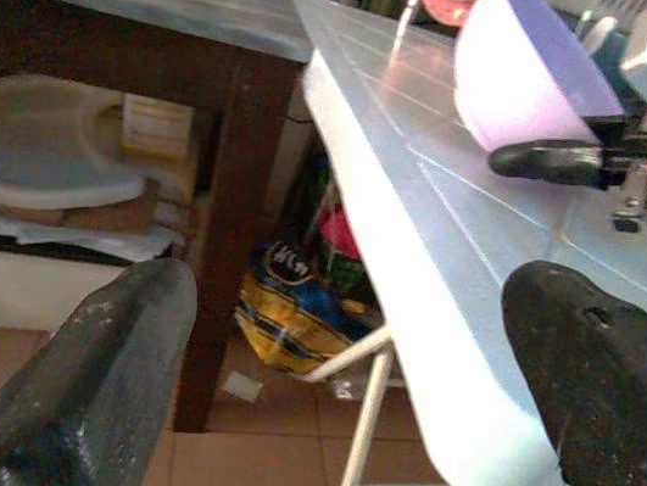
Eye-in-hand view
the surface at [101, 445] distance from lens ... 6.1 cm.
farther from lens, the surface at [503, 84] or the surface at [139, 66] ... The surface at [139, 66].
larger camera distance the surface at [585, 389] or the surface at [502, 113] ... The surface at [502, 113].
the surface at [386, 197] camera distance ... 26.3 cm.
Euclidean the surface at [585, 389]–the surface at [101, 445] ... 6.7 cm.
